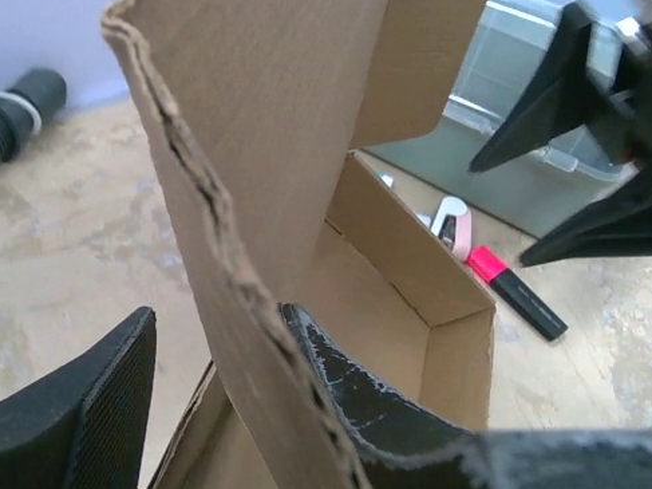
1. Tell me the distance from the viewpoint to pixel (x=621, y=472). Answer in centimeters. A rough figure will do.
4 cm
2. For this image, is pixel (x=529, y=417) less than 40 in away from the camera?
yes
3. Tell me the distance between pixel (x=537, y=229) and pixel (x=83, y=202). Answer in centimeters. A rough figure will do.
46 cm
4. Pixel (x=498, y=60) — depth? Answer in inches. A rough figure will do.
21 in
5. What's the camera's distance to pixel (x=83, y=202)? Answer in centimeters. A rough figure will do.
54 cm
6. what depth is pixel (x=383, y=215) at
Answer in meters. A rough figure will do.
0.43 m
